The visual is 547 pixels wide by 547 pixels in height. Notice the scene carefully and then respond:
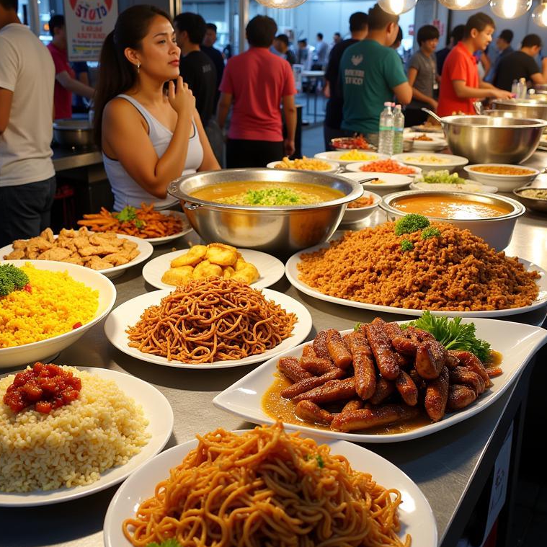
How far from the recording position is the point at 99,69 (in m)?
3.15

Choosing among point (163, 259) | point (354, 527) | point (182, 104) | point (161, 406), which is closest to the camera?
point (354, 527)

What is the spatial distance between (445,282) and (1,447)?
134 centimetres

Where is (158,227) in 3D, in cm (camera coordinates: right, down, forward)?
(-47, -19, 253)

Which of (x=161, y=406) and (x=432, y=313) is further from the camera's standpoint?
(x=432, y=313)

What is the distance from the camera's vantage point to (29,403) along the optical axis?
3.76ft

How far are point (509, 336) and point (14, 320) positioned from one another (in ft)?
4.10

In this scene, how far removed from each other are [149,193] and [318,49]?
21679mm

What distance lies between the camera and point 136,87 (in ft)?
10.4

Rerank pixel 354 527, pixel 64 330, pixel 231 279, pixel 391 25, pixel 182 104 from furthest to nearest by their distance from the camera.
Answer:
pixel 391 25 → pixel 182 104 → pixel 231 279 → pixel 64 330 → pixel 354 527

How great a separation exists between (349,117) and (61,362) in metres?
5.26

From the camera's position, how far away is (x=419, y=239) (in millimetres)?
2022

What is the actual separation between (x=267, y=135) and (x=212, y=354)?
5083 mm

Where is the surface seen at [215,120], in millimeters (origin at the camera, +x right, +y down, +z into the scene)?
(-692, -1801, 7443)

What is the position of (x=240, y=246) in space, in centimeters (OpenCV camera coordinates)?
(-12, -10, 235)

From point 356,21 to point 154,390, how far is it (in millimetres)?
6902

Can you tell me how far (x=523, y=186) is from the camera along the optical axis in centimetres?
368

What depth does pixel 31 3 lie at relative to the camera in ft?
24.6

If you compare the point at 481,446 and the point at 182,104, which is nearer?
the point at 481,446

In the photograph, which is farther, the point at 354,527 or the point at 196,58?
the point at 196,58

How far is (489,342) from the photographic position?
1.64m

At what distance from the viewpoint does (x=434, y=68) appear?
29.2 ft

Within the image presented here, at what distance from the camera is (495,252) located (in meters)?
2.20
